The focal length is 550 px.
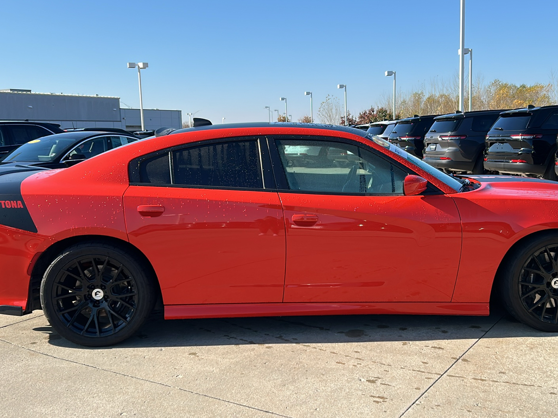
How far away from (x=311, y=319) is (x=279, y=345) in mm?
583

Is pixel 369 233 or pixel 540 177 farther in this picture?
pixel 540 177

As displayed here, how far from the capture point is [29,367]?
11.8 feet

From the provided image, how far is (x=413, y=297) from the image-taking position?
150 inches

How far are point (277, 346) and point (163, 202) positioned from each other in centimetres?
125

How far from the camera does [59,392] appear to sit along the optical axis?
3.24 m

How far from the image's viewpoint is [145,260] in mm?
3845

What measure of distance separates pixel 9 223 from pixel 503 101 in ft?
114

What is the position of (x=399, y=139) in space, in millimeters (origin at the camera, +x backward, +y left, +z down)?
(-17151, -3796, -2196)

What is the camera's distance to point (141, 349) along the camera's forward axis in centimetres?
384

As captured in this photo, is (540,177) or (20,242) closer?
(20,242)

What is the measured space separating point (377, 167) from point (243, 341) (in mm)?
1552

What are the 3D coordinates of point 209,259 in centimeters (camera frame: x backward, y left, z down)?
(-375, 47, 34)

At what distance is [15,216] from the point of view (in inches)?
151

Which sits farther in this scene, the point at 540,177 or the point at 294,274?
the point at 540,177

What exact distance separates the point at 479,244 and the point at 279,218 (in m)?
1.39

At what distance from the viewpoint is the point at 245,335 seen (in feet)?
13.2

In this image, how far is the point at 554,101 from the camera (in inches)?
1188

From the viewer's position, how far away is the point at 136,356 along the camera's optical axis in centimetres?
373

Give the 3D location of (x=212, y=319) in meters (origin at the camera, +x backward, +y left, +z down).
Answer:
(-4.45, 0.53, 0.89)

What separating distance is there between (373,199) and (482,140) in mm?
11211
